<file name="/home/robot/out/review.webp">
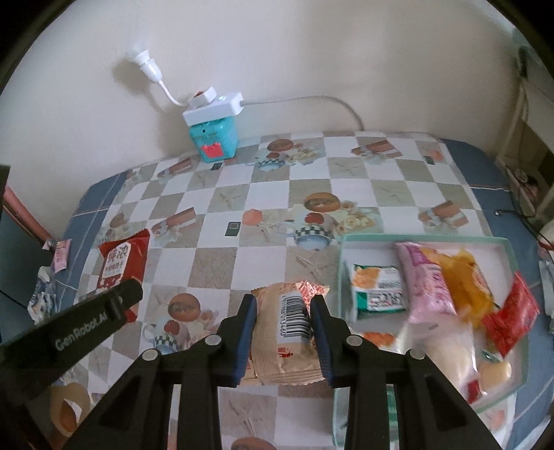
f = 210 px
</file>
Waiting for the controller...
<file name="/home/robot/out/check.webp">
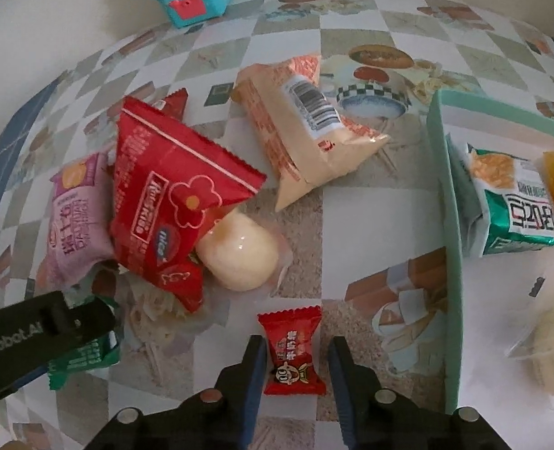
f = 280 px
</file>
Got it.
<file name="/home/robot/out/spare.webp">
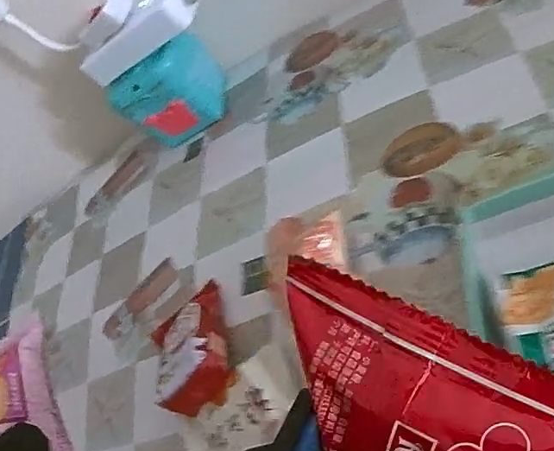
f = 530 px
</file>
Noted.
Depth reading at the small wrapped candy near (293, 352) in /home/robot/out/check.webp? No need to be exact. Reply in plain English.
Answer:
I'd estimate 111 mm.
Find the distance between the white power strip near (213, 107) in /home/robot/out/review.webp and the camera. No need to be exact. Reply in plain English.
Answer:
Estimated at 300 mm.
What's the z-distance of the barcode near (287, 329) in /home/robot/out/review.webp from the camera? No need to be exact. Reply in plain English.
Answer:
Its depth is about 98 mm.
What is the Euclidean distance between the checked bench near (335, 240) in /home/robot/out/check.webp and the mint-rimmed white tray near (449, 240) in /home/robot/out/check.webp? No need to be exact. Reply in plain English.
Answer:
roughly 57 mm
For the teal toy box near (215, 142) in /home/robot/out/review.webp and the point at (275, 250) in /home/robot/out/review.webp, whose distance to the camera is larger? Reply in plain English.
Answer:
The teal toy box near (215, 142) in /home/robot/out/review.webp is farther.
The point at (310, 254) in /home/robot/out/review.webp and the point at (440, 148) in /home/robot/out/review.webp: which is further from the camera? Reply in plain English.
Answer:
The point at (440, 148) in /home/robot/out/review.webp.
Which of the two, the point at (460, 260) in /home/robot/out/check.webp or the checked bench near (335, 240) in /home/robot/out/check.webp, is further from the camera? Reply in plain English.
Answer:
The checked bench near (335, 240) in /home/robot/out/check.webp is further away.
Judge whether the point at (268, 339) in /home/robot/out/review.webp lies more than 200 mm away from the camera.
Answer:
no
